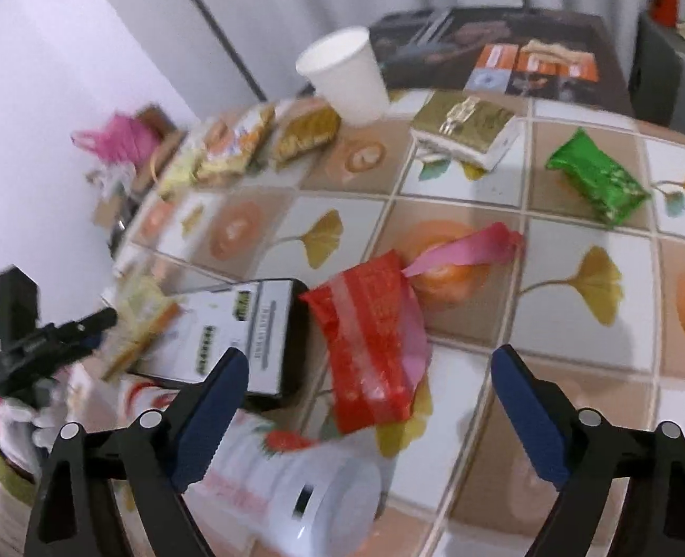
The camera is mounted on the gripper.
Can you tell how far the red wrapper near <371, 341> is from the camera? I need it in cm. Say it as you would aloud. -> fourteen centimetres
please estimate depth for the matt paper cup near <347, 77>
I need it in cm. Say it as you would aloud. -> twenty-two centimetres
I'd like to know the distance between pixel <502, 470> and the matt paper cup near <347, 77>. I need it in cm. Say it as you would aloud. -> twenty-seven centimetres
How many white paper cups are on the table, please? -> There is one white paper cup on the table.
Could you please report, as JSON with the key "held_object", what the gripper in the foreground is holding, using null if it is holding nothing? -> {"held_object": null}
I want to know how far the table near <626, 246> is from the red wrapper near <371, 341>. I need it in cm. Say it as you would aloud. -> fourteen centimetres
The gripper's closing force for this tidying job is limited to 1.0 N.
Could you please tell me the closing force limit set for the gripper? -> The gripper's closing force limit is 1.0 N.
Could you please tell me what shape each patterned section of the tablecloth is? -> Each patterned section of the tablecloth is roughly square.
